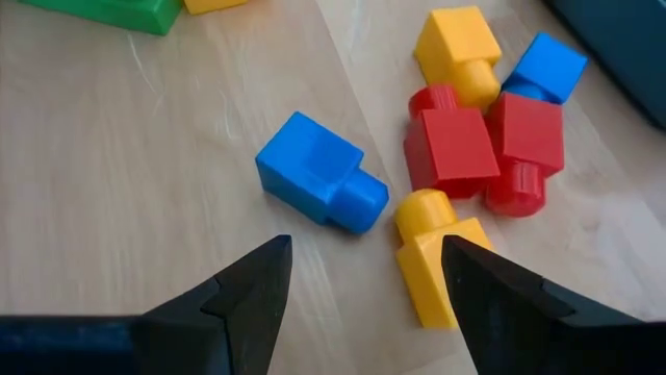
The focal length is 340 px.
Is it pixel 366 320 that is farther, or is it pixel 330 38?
pixel 330 38

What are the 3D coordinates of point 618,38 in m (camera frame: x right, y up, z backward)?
(0.177, 0.095, -0.208)

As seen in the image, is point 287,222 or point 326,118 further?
point 326,118

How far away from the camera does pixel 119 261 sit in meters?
0.152

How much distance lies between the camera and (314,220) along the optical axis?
6.59 inches

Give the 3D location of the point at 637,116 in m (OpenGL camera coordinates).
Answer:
(0.198, 0.048, -0.219)

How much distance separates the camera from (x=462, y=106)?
0.186 m

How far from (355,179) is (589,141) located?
16.2cm

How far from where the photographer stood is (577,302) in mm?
63

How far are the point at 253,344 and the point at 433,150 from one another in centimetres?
11.7

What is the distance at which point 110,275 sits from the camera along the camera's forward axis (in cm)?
15.0

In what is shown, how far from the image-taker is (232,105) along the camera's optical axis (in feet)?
0.623

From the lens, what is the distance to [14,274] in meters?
0.146

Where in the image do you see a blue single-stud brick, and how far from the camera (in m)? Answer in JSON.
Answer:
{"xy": [319, 171], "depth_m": 0.146}

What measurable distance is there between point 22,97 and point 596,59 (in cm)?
35.8

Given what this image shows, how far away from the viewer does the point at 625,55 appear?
20.9cm

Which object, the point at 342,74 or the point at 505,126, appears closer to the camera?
the point at 505,126

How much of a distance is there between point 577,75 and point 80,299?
0.270 m
